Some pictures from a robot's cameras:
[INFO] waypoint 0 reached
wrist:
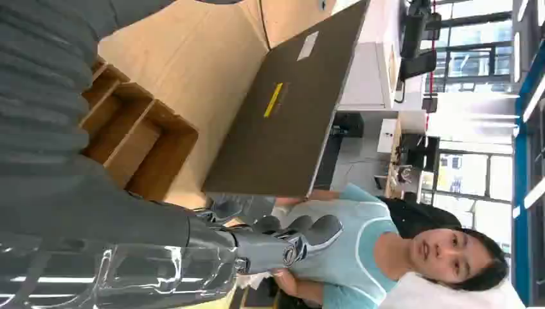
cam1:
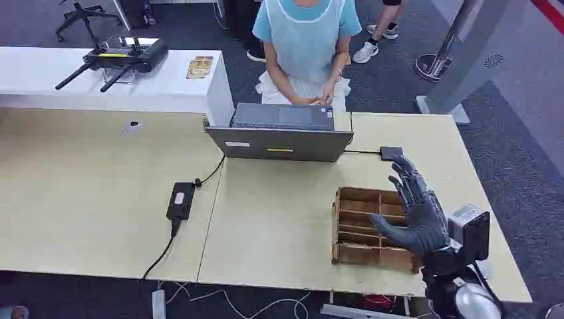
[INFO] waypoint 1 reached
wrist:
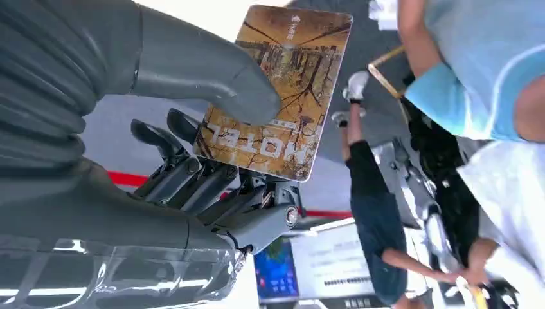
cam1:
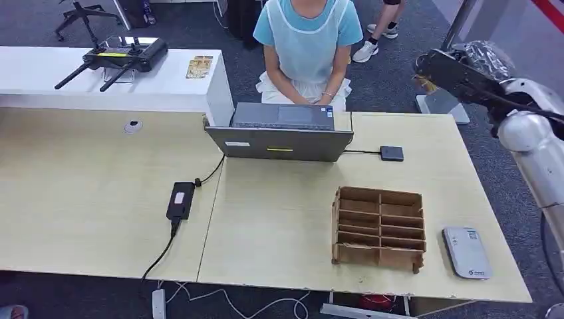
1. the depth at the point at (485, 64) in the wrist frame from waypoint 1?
51.3cm.
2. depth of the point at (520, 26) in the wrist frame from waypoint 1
48.4cm.
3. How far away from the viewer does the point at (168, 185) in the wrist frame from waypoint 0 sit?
27.7cm.
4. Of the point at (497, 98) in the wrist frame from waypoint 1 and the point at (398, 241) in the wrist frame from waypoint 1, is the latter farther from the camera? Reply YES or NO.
YES.
